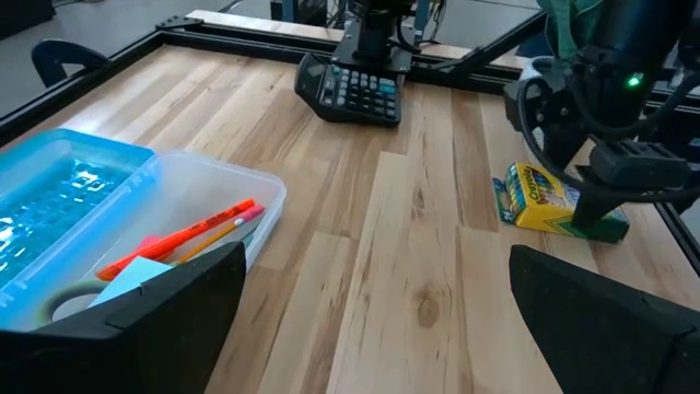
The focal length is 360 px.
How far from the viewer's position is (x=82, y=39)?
2.492 meters

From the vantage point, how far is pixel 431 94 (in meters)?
0.548

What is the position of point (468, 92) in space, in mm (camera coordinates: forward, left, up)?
(563, -186, 172)

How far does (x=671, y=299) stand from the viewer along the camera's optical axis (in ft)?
1.007

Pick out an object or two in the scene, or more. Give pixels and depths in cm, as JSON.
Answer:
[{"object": "case", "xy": [202, 188], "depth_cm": 34.9}, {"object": "orange marker", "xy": [179, 236], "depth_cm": 29.5}]

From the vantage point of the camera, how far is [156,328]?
0.210 feet

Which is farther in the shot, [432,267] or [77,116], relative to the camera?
[77,116]

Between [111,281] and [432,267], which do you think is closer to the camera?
[111,281]

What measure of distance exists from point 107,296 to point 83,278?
5.4 cm

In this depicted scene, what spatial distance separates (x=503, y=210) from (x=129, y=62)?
57.5 centimetres

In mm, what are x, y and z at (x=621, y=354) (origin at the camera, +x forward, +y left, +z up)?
(68, -53, -30)

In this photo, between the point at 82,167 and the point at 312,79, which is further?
the point at 312,79

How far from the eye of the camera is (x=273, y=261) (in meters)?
0.306

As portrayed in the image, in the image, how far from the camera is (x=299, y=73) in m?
0.458

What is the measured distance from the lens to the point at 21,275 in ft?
0.775

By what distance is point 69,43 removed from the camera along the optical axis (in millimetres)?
477

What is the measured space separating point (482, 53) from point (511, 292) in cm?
39.1

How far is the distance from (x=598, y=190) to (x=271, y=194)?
0.282 meters
